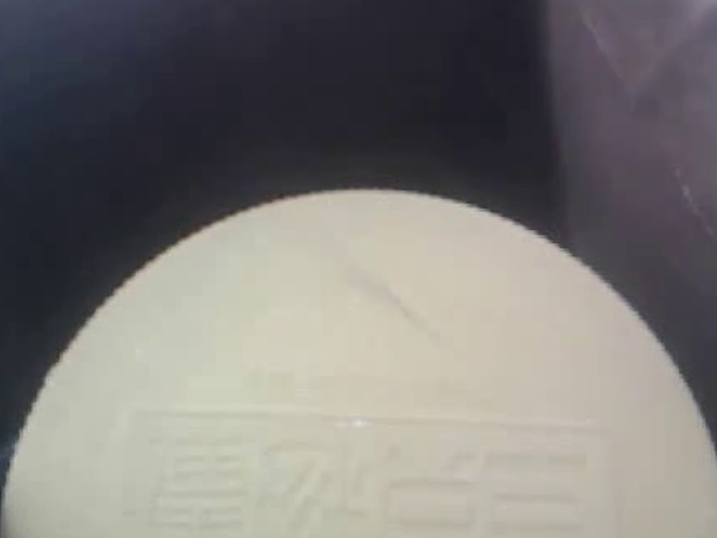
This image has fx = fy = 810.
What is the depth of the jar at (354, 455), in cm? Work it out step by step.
True size ~ 6.7 cm
Edge pixels: (14, 455), (714, 455)
Apparent size = 714 - 14 = 700 px
Depth = focal length * true size / apparent size = 810 * 6.7 / 700 = 7.8 cm
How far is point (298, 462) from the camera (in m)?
0.08
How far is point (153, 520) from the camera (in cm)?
7.5
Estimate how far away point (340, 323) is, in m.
0.08
